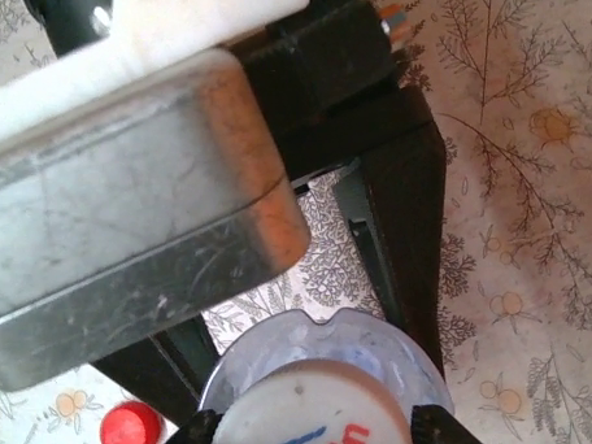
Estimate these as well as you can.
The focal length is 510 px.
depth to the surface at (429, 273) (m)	0.122
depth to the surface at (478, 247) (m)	0.251
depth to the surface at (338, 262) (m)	0.264
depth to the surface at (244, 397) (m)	0.080
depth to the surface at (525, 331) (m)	0.239
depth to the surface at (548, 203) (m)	0.248
